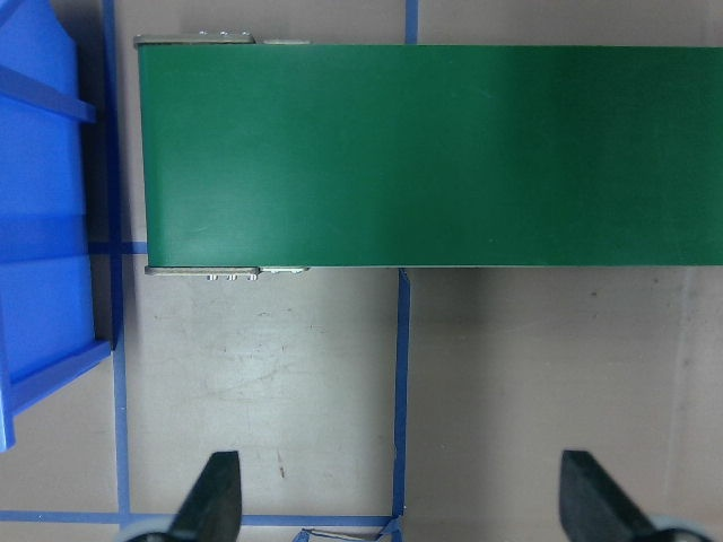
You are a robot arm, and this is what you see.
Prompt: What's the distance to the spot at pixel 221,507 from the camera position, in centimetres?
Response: Roughly 12.7 cm from the viewpoint.

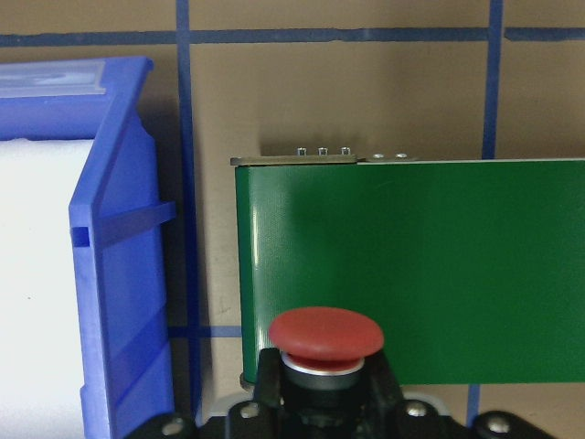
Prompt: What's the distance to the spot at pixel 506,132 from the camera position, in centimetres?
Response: Roughly 33.2 cm from the viewpoint.

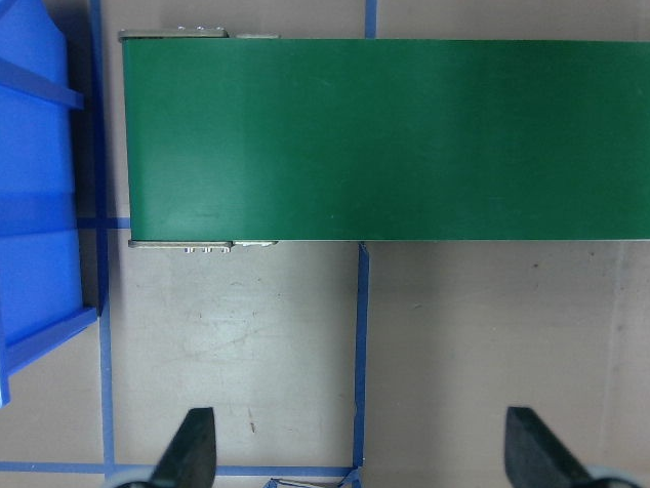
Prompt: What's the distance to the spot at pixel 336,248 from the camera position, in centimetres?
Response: Roughly 43.8 cm from the viewpoint.

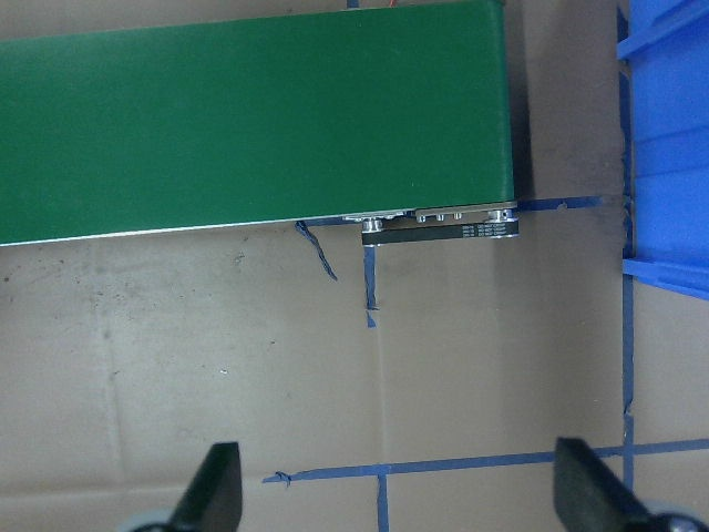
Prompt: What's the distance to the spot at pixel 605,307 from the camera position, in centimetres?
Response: Roughly 48.0 cm from the viewpoint.

